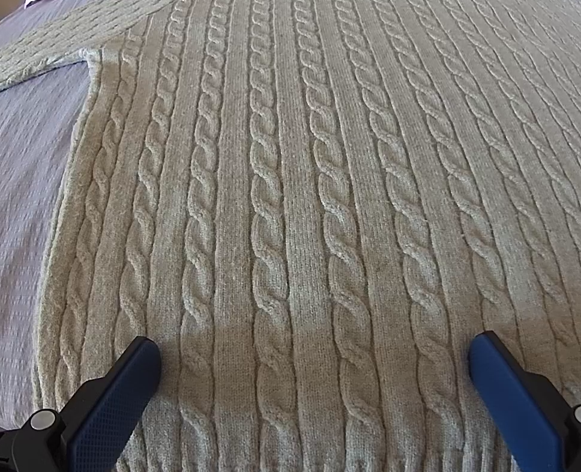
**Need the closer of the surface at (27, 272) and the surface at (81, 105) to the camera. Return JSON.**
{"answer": "surface at (27, 272)"}

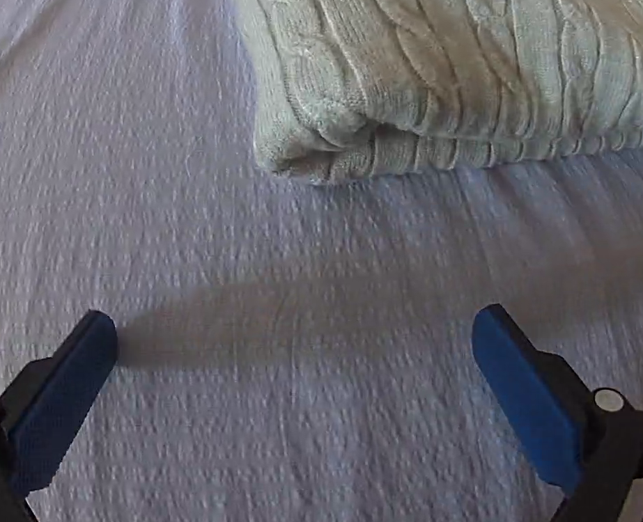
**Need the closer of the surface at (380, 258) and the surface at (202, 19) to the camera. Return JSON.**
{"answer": "surface at (380, 258)"}

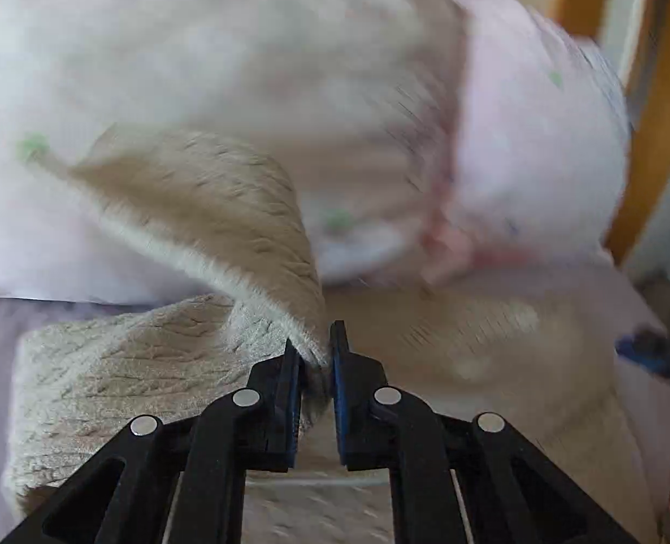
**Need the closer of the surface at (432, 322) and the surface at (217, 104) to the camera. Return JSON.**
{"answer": "surface at (217, 104)"}

